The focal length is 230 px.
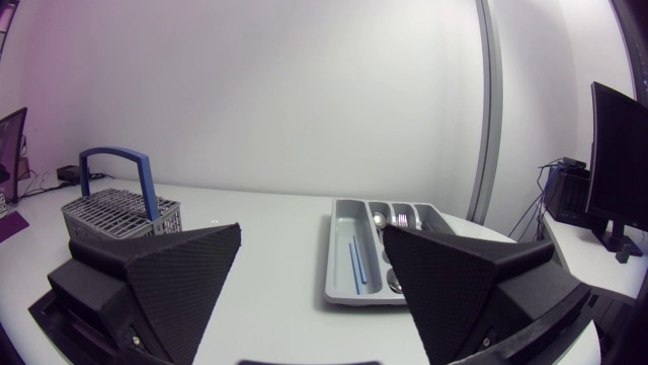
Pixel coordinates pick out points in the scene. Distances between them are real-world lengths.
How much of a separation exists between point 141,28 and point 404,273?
1.175 meters

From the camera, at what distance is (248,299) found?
0.294m

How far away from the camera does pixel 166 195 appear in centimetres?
68.0

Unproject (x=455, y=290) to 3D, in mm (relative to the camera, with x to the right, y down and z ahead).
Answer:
(44, 37, 55)

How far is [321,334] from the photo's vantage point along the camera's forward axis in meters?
0.240

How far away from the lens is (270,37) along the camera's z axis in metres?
0.693

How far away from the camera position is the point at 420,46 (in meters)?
0.704

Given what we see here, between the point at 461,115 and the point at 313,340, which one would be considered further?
the point at 461,115

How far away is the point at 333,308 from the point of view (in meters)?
0.289

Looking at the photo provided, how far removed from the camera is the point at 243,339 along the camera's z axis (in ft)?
0.718

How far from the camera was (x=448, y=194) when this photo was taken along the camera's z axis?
83.2 centimetres

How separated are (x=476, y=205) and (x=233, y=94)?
2.950 feet

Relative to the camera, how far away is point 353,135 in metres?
0.783

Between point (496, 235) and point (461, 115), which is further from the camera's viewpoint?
point (461, 115)

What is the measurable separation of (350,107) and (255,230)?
0.503 meters

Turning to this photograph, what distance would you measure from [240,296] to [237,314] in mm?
40

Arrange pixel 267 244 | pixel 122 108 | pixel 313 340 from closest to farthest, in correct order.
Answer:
pixel 313 340 → pixel 267 244 → pixel 122 108

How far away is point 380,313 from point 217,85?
811 mm

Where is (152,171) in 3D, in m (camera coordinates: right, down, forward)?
(-0.682, 0.004, 0.795)

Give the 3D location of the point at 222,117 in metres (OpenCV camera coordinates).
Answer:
(-0.328, -0.190, 0.756)

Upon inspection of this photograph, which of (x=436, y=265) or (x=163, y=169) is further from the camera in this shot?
(x=163, y=169)

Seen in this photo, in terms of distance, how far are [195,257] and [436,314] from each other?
0.290 feet

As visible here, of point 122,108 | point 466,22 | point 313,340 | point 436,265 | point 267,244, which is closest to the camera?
point 436,265
